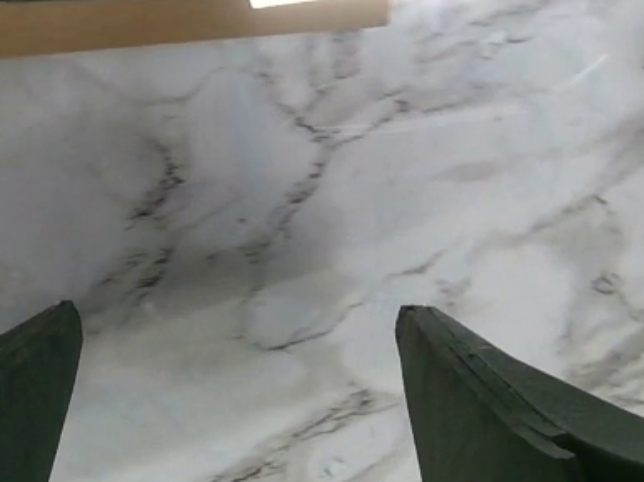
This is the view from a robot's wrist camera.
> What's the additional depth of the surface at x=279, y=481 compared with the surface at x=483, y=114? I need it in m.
0.043 meters
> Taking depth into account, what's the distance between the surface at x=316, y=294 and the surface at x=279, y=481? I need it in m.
0.073 meters
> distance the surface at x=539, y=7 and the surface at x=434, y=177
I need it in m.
0.046 meters
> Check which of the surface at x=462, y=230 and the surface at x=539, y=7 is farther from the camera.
the surface at x=462, y=230
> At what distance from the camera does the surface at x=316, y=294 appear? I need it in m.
0.174 meters
